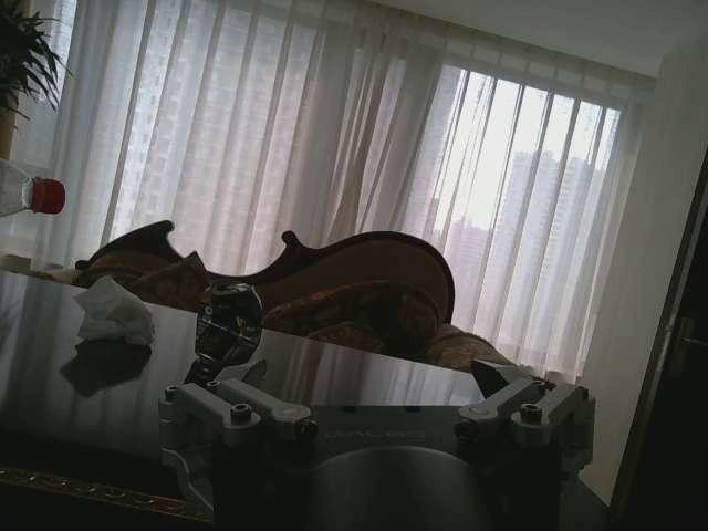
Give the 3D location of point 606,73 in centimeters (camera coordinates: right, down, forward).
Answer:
(156.1, -117.8, 258.2)

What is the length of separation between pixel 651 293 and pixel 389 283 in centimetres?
113.1

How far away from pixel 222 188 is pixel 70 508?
2.361 metres

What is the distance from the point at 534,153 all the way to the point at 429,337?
5.075ft

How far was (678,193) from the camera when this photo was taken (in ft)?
5.878

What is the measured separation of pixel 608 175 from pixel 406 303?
1801mm

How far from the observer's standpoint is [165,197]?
248.9 cm

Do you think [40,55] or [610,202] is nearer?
[40,55]

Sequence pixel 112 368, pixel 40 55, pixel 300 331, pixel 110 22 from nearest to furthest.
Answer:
pixel 112 368
pixel 300 331
pixel 40 55
pixel 110 22

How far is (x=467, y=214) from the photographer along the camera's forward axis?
2.602m

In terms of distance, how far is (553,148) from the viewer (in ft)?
8.519

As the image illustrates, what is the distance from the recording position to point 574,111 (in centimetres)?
258.7

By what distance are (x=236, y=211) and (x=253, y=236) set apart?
0.174 meters

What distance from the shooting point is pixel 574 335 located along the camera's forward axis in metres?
2.697

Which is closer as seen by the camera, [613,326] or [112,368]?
[112,368]

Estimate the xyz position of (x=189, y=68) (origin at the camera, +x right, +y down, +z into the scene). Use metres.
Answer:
(-0.905, -1.144, 2.449)

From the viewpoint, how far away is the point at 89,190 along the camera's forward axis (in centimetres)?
246.9

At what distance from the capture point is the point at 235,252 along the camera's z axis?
2533mm

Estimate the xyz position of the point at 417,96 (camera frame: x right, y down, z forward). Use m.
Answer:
(0.410, -1.016, 2.549)

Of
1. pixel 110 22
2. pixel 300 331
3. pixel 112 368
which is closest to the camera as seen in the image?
pixel 112 368

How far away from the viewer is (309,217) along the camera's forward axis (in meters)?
2.544

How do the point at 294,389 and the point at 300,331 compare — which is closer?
the point at 294,389

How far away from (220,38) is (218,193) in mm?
879
